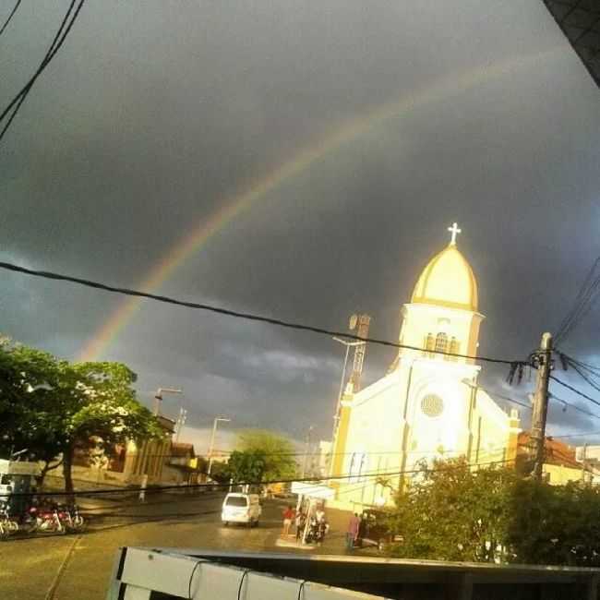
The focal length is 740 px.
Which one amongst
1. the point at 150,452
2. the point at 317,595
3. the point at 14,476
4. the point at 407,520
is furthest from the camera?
the point at 150,452

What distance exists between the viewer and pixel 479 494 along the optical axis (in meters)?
17.2

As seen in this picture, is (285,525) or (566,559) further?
(285,525)

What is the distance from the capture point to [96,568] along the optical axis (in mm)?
19188

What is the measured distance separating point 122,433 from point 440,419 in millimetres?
25939

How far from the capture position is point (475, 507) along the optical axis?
672 inches

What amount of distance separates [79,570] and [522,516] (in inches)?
429

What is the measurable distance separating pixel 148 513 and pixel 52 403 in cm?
980

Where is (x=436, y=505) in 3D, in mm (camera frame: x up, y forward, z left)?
(-4902, 17688, -3250)

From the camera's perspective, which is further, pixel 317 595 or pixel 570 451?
pixel 570 451

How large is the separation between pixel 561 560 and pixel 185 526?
2004 centimetres

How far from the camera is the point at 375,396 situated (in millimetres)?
50812

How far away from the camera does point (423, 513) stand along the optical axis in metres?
17.8

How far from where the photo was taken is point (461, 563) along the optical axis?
521 centimetres

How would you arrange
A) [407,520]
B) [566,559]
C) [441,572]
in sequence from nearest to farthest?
1. [441,572]
2. [566,559]
3. [407,520]

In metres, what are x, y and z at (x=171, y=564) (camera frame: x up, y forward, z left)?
(-1.25, 3.50, 0.61)

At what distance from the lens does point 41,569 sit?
18109mm

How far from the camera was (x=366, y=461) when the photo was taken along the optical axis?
48906mm

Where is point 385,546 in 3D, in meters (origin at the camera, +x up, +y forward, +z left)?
(-7.94, 23.92, -2.76)

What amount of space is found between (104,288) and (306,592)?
5.63m

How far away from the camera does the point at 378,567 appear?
454 centimetres

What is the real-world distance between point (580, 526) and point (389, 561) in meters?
12.0

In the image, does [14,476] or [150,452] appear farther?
[150,452]
